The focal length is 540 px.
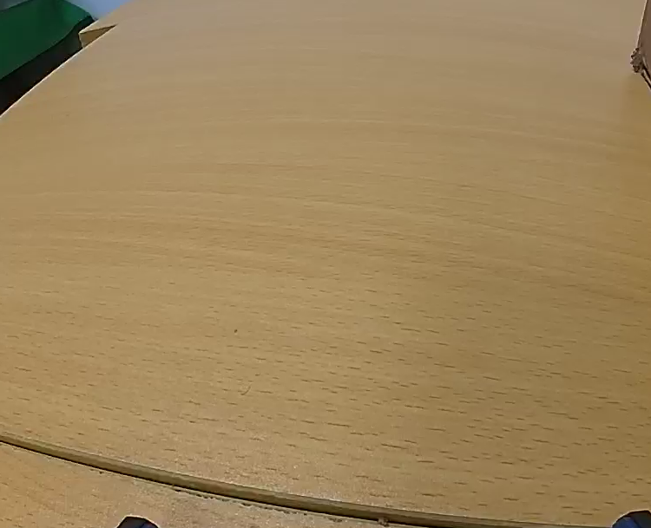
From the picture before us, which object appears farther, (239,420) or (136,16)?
(136,16)

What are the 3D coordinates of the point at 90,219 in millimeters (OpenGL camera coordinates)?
(-102, 22, -216)

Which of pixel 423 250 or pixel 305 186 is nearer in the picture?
pixel 423 250

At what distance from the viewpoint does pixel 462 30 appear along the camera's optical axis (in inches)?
13.57

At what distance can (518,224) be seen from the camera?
7.37 inches

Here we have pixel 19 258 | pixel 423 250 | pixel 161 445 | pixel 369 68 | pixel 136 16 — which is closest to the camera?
pixel 161 445

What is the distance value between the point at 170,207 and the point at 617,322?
0.567 feet

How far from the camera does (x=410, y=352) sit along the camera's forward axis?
15.0 centimetres

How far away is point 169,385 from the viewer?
0.490ft

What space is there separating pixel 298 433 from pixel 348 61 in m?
0.24

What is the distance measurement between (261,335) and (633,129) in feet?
0.71

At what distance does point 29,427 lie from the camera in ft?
0.47

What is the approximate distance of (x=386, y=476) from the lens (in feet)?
0.40

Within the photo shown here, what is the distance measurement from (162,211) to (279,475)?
12.7 cm

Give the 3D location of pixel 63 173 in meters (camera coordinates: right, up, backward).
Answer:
(-0.135, 0.051, -0.250)

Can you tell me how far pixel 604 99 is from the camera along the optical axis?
264 millimetres

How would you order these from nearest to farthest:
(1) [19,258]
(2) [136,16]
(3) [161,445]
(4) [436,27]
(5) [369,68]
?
(3) [161,445] < (1) [19,258] < (5) [369,68] < (4) [436,27] < (2) [136,16]

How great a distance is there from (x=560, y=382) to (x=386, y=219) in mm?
87

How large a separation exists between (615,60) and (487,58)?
99 mm

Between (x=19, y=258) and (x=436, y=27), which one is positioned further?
(x=436, y=27)

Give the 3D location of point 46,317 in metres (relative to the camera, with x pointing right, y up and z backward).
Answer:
(-0.103, -0.015, -0.176)

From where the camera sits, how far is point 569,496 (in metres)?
0.11

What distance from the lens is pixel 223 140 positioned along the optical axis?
249mm
